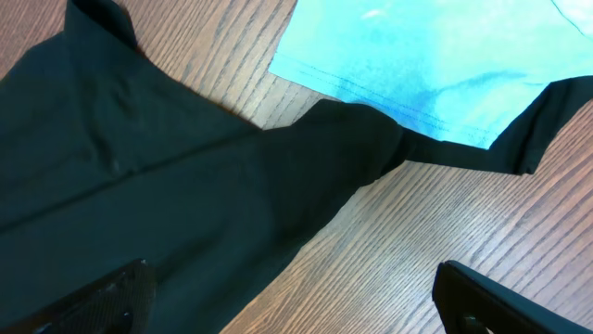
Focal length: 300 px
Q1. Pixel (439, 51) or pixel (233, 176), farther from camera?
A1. pixel (233, 176)

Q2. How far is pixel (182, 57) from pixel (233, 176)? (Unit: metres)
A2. 0.107 metres

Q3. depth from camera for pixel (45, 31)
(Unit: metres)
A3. 0.256 metres

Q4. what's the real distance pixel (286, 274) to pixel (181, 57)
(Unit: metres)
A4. 0.208 metres

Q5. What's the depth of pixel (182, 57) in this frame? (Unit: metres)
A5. 0.246 metres

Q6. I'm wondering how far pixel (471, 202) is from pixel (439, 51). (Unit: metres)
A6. 0.121 metres

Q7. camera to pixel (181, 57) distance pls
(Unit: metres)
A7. 0.247 metres

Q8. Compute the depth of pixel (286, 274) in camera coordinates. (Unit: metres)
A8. 0.274 metres

